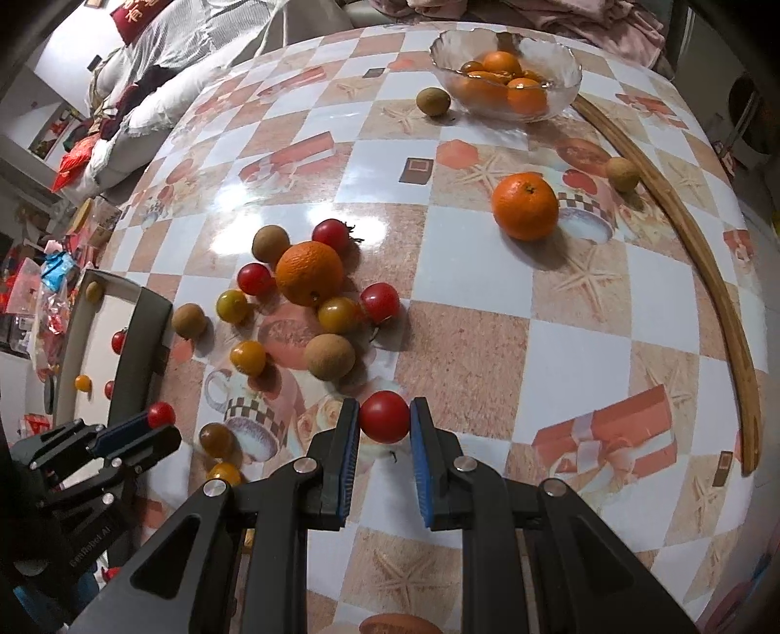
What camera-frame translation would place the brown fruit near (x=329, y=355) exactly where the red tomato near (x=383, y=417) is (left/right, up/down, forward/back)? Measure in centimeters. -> 2.6 right, 2.0 down, 3.5 back
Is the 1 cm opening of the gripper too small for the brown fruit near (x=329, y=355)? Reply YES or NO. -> YES
